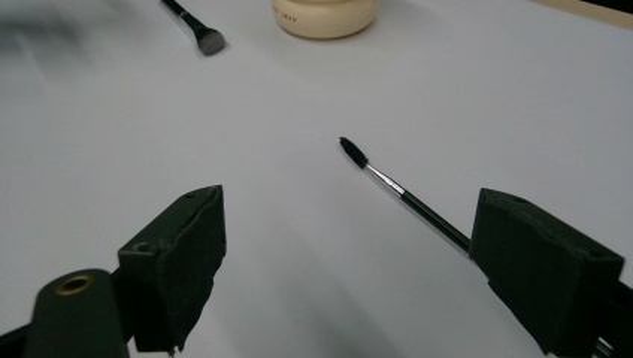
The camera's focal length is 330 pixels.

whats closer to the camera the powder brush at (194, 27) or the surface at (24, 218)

The surface at (24, 218)

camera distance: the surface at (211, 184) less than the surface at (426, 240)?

No

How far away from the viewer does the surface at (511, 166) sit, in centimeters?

About 19.3 centimeters

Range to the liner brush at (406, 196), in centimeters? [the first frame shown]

About 18.2 centimeters

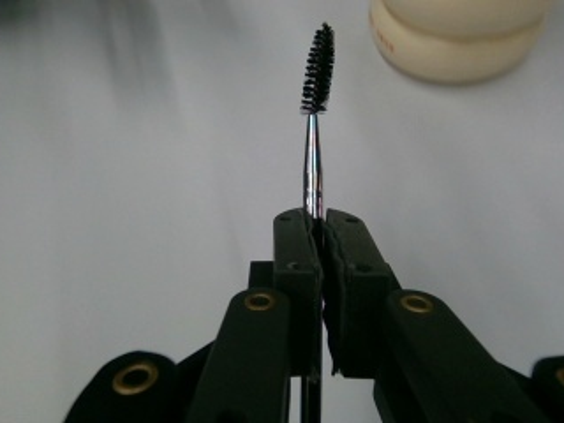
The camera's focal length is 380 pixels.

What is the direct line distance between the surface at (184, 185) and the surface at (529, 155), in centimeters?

About 19.4 centimeters

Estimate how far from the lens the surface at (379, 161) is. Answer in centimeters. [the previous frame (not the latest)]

About 20.1 centimeters

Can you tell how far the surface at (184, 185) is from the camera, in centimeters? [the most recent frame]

About 22.4 centimeters

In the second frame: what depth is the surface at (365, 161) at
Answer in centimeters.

About 21.9 centimeters

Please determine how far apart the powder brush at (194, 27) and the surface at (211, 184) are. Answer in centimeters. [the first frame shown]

About 18.6 centimeters

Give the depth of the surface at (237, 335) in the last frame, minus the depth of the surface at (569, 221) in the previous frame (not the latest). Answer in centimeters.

-10.5 centimeters

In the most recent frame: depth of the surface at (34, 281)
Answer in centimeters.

About 20.7 centimeters

